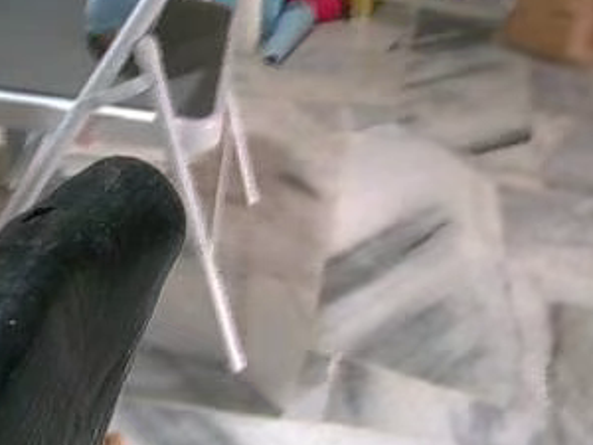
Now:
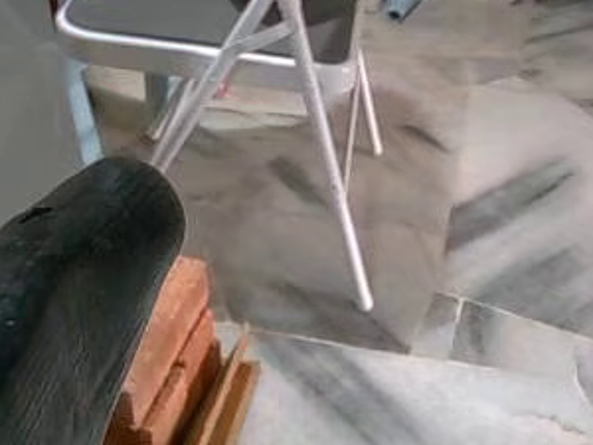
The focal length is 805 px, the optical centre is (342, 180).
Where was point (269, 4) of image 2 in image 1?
[126, 57]
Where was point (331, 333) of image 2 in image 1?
[199, 398]
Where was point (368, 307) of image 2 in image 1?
[239, 368]
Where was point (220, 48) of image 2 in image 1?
[74, 101]
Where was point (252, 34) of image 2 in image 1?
[108, 88]
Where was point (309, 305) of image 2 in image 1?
[175, 368]
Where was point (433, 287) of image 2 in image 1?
[307, 345]
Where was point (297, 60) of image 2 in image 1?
[157, 114]
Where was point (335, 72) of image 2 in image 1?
[197, 127]
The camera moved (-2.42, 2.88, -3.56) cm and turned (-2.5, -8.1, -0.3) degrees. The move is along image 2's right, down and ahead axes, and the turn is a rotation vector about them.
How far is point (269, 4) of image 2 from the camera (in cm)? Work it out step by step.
In image 1: (126, 57)
Lens distortion: small
With the camera's turn undone = (126, 57) rotated by (2.5, 8.1, 0.3) degrees = (244, 24)
Parallax in x = 244 - 269 = -25 px
Pixels from centre = 244 - 342 = -98 px
Depth = (focal length · move right - pixels from centre · move ahead) / parallax = (805 · (-2.42) - (-98) · (-3.56)) / (-25) = (-1948.1 - 348.88) / (-25) = -2296.98 / (-25) = 91.9 cm
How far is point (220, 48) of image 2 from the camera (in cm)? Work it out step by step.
In image 1: (74, 101)
Lens distortion: small
With the camera's turn undone = (74, 101) rotated by (2.5, 8.1, 0.3) degrees = (195, 68)
Parallax in x = 195 - 220 = -25 px
Pixels from centre = 195 - 342 = -147 px
Depth = (focal length · move right - pixels from centre · move ahead) / parallax = (805 · (-2.42) - (-147) · (-3.56)) / (-25) = (-1948.1 - 523.32) / (-25) = -2471.42 / (-25) = 98.9 cm
